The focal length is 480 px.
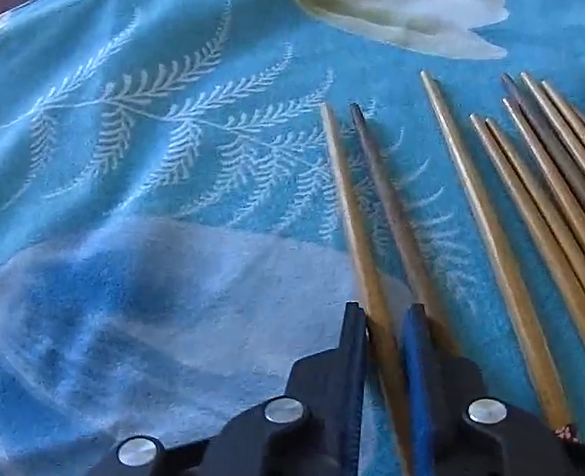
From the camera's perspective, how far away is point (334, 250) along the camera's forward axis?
0.469 feet

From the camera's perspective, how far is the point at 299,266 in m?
0.141

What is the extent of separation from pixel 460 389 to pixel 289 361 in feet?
0.171

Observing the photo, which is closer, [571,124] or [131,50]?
[571,124]

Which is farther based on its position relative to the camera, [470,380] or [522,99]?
[522,99]

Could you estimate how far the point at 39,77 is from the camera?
7.73 inches

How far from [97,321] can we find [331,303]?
0.071 metres

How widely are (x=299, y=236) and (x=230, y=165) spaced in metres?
0.039

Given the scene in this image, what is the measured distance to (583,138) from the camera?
15.4 cm

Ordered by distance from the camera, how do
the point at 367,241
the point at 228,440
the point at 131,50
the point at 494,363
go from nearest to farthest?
the point at 228,440 < the point at 494,363 < the point at 367,241 < the point at 131,50

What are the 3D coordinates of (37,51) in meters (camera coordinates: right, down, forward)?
(-0.133, -0.088, 0.203)

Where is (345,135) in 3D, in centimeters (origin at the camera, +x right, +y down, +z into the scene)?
(1.9, -3.7, 16.8)

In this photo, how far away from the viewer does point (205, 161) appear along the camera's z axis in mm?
165

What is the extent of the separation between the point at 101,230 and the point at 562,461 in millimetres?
145

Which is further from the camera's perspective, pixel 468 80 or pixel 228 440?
pixel 468 80

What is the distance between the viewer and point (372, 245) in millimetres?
142

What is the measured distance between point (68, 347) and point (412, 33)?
188 mm

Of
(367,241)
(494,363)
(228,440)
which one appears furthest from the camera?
(367,241)

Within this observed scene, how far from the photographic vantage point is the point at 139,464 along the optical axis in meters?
0.069

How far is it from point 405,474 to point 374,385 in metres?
0.025

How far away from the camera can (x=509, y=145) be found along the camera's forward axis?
0.157 m

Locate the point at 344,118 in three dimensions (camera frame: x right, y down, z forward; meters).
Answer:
(0.019, -0.045, 0.173)

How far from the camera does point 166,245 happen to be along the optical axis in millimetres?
148
